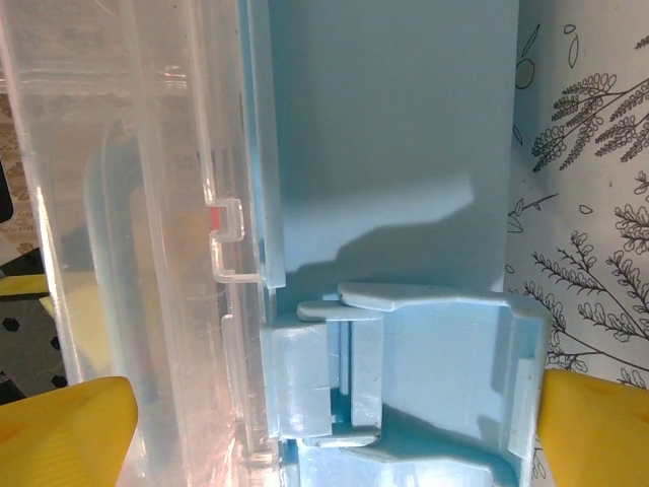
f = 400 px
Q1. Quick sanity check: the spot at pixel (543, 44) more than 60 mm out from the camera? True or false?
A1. true

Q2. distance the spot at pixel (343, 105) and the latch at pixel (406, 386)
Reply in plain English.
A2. roughly 73 mm

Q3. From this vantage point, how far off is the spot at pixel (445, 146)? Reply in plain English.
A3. 114 mm from the camera.

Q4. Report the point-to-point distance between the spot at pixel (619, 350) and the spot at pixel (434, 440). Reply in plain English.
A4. About 57 mm apart.

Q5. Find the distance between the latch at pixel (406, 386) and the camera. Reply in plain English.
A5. I'd say 90 mm.

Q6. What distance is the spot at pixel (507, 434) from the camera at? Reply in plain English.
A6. Looks like 89 mm.

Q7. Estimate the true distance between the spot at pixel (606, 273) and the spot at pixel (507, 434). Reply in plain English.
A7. That's roughly 52 mm.

